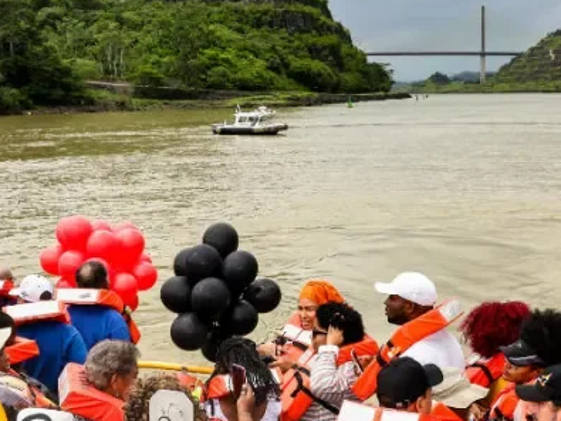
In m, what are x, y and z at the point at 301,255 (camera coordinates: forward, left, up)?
(14.65, -0.38, -0.80)

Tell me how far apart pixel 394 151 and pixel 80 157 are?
1368 cm

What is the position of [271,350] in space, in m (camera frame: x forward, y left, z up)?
(5.77, 0.06, -0.99)

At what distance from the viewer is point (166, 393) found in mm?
2074

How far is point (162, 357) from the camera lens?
8.71m

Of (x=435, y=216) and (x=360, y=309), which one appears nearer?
(x=360, y=309)

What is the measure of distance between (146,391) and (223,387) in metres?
0.66

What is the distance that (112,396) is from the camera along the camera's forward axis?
3472 millimetres

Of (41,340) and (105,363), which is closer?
(105,363)

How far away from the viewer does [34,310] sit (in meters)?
4.80

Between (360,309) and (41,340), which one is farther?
(360,309)

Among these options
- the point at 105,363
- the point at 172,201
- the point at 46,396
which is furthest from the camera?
the point at 172,201

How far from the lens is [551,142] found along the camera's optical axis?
38811mm

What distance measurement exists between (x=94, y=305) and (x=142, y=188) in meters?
18.0

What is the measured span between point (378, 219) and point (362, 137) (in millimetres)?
26429

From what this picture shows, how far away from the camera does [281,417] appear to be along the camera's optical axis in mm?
3902

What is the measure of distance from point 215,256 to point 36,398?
3.77 m

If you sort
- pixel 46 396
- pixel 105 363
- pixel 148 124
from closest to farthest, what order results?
pixel 105 363
pixel 46 396
pixel 148 124

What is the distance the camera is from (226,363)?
3.64m

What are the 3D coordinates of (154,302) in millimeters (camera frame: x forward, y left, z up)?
(10818, 1705, -1234)

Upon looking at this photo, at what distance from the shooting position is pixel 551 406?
3.29 m

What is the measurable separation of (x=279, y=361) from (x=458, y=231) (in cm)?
1265

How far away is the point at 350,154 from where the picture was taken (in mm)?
34488
